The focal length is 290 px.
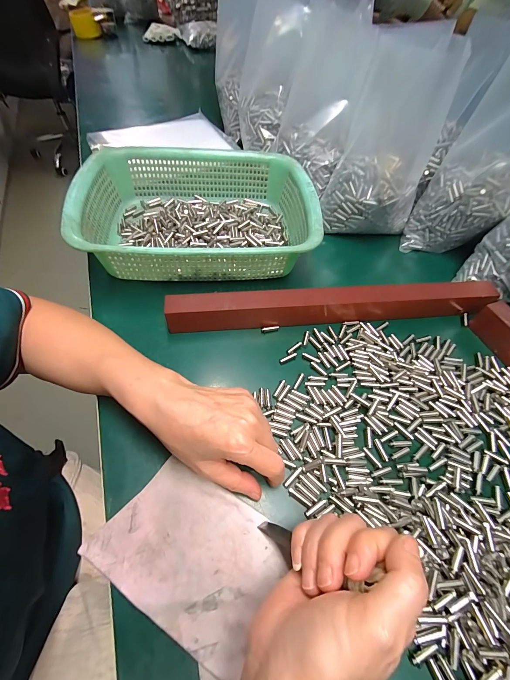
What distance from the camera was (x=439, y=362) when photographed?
12.88 inches

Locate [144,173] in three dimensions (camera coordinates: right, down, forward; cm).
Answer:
(-16.6, -24.8, 42.8)

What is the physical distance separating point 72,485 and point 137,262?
11.99 inches

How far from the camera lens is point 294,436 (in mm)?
272

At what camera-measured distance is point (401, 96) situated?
360 millimetres

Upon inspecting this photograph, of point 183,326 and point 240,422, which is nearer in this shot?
point 240,422

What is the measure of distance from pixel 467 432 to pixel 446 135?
0.42m

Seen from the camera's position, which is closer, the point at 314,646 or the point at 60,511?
the point at 314,646

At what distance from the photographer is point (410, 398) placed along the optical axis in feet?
0.98

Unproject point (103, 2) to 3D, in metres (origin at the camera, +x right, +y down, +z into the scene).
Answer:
(-0.537, -1.191, 1.012)

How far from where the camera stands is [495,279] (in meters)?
0.37

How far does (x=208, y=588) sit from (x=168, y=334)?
233 mm

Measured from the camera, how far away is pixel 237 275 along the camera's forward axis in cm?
36.7

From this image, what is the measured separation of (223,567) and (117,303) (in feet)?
0.96

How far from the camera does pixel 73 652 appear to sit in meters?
0.25

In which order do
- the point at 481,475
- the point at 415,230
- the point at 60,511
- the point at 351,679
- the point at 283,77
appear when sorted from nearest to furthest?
the point at 351,679, the point at 481,475, the point at 60,511, the point at 415,230, the point at 283,77

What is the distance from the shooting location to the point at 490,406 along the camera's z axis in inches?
11.72

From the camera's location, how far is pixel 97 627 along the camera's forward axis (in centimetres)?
24.9

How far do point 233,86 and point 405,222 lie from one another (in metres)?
0.44

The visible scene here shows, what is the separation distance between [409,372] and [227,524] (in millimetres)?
237

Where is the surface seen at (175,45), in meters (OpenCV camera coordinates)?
(-0.277, -1.020, 0.992)

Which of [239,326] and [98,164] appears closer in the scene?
[239,326]

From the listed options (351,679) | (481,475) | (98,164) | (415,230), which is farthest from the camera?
(415,230)
